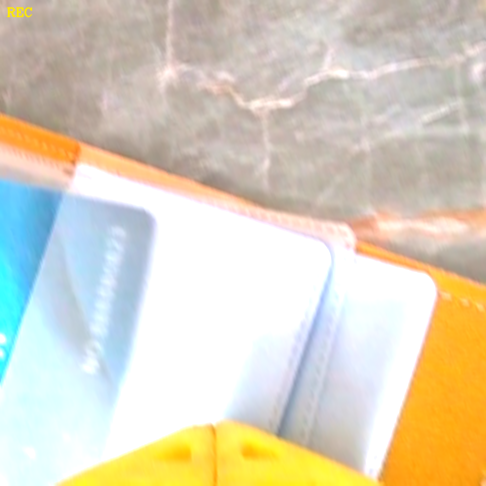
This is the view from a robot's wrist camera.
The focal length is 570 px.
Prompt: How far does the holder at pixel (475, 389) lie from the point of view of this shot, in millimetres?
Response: 83

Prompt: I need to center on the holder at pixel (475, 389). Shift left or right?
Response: right

